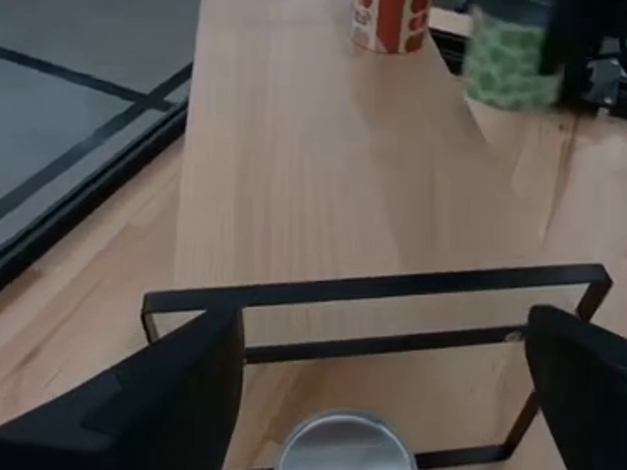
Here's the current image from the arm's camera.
From the wrist camera view, is the green-patterned can on the gripper's left side? Reply YES or NO.
Answer:
NO
Looking at the wrist feed, should the fingers be moved up or down to point at the green-patterned can?
Answer:
Up
What's the approach-axis offset to the green-patterned can from the fingertips?
Answer:
Approximately 27.4 centimetres
